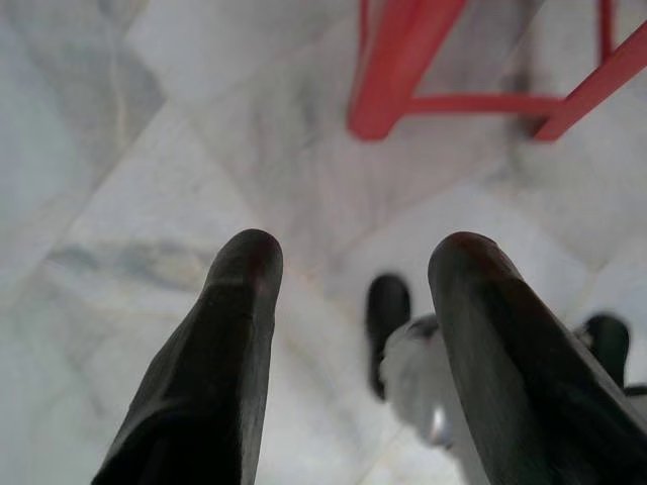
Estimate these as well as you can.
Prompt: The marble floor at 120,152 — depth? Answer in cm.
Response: 68.2 centimeters

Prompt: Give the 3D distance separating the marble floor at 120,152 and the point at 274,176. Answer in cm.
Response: 26.3 centimeters

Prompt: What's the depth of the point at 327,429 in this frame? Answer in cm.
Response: 66.3 centimeters

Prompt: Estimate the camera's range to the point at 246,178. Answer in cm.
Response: 67.1 centimeters

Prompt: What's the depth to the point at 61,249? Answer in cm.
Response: 68.7 centimeters

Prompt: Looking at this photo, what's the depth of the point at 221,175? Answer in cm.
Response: 67.3 centimeters

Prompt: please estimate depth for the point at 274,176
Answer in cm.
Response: 66.9 centimeters

